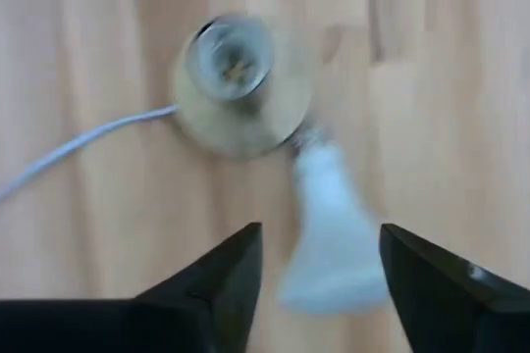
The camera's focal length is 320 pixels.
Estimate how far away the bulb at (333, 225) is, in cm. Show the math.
Actual span: about 13.3 cm
Opposite edges: (333, 143), (333, 313)
Span in pixels = 313 - 143 = 170 px
Depth = focal length * actual span / span in pixels = 320 * 13.3 / 170 = 25.0 cm
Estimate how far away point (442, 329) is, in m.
0.070
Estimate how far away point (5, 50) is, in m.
0.218
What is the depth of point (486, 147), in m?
0.250
